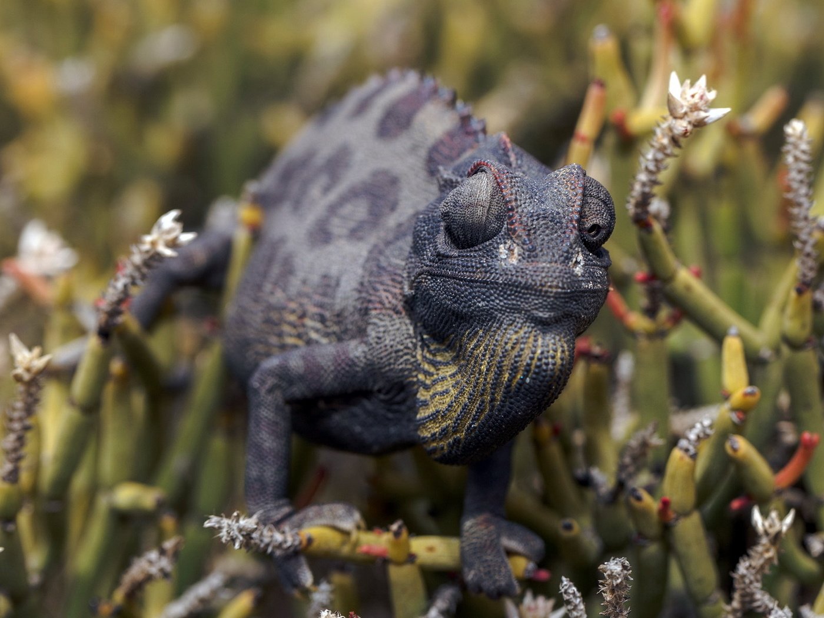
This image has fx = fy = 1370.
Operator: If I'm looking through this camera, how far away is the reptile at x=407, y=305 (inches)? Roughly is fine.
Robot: The camera is 7 in from the reptile at x=407, y=305.
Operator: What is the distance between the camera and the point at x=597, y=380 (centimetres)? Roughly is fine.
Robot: I'd estimate 20 cm.
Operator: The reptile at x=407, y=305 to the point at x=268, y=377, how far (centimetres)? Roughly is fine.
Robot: My estimate is 3 cm.
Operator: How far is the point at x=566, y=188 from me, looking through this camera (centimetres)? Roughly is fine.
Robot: Its depth is about 16 cm.
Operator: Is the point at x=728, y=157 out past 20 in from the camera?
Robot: No
